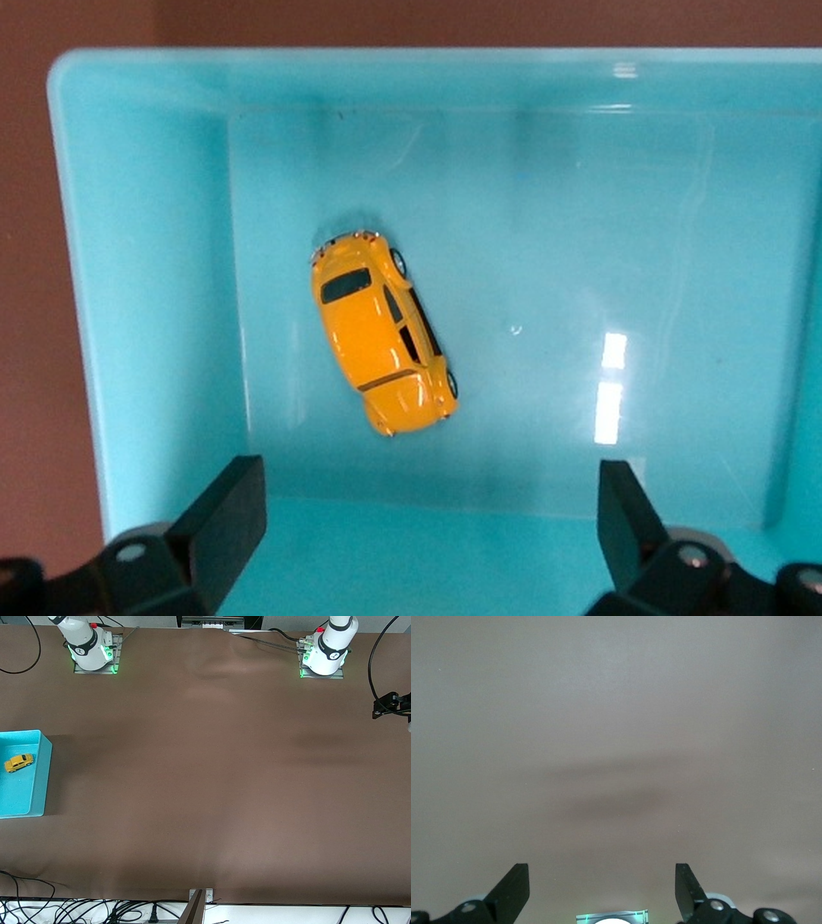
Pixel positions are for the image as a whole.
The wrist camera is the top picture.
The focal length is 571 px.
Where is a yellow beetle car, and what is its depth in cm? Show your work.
Pixel: (387, 338)
Opposite edges: (336, 237), (422, 427)
Size in pixels = √((422 - 336)² + (427 - 237)²) = 209 px
Real size ≈ 10.5 cm
Depth = focal length · real size / size in pixels = 571 · 10.5 / 209 = 28.7 cm
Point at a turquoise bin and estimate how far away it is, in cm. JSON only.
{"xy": [138, 71], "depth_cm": 20.1}
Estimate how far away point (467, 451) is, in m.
0.312
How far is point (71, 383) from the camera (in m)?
0.332
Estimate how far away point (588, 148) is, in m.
0.277
